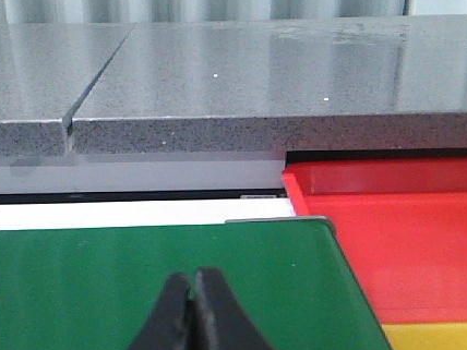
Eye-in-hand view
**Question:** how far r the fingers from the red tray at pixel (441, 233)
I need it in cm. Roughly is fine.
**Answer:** I estimate 44 centimetres.

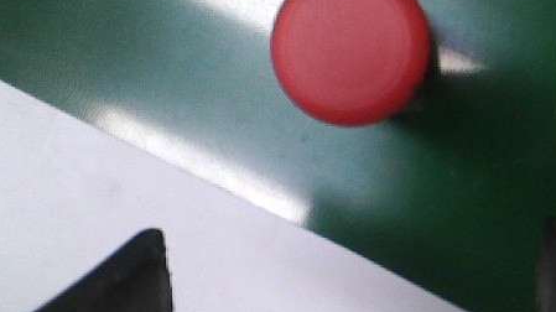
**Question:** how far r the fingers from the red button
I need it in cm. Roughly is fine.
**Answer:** I estimate 4 centimetres.

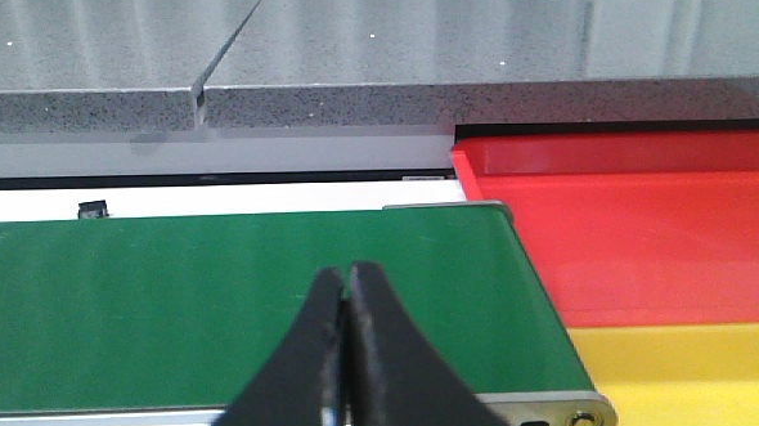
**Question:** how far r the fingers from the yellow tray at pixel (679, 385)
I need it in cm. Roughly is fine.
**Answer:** I estimate 30 centimetres.

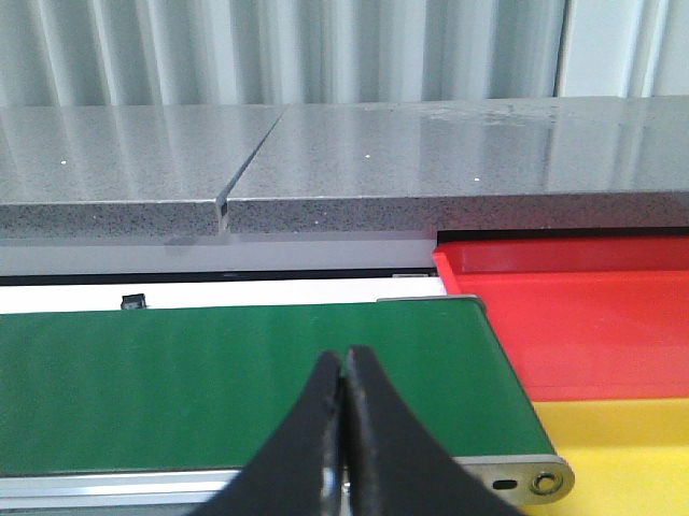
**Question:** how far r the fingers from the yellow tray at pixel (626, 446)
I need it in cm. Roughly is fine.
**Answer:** I estimate 30 centimetres.

